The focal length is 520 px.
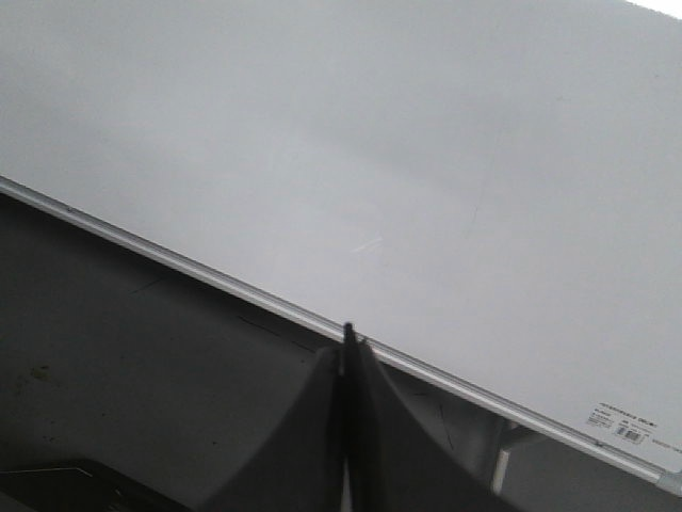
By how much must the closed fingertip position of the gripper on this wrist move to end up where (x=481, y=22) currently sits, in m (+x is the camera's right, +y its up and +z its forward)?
(0.087, 0.171, 0.216)

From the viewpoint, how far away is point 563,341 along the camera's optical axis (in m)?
0.416

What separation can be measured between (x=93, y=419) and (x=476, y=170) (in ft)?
3.278

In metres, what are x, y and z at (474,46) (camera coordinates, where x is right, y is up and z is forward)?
(0.088, 0.127, 0.340)

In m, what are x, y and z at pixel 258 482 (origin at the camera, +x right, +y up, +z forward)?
(-0.010, -0.030, 0.067)

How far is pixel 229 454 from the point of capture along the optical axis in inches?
41.58

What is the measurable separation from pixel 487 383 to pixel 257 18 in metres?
0.345

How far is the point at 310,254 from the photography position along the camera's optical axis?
45.2 centimetres

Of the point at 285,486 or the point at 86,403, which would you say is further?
the point at 86,403

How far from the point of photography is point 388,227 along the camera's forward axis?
16.46 inches

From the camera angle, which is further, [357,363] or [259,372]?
[259,372]

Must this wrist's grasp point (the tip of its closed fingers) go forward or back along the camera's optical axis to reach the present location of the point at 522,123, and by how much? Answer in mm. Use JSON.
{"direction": "forward", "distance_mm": 235}

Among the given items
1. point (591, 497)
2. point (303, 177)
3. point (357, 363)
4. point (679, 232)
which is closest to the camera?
point (357, 363)

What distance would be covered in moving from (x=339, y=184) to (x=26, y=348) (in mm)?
1016

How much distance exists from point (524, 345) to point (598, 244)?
0.338ft

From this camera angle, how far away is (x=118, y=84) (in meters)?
0.435

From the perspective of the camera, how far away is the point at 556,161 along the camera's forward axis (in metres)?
0.356

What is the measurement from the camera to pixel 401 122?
376 millimetres

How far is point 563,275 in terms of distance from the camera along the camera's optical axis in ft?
1.286

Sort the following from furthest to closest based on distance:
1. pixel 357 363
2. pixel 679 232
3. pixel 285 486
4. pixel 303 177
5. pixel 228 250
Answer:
1. pixel 228 250
2. pixel 303 177
3. pixel 679 232
4. pixel 357 363
5. pixel 285 486

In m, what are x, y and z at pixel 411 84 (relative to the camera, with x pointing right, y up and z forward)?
(0.051, 0.109, 0.362)

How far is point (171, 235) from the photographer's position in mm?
489

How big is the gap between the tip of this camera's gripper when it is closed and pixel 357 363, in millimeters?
17

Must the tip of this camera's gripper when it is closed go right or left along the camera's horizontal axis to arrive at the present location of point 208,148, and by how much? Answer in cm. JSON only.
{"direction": "left", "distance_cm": 11.0}

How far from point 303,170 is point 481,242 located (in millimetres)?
149

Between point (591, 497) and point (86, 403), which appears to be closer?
point (591, 497)

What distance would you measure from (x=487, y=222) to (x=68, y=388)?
102.2 cm
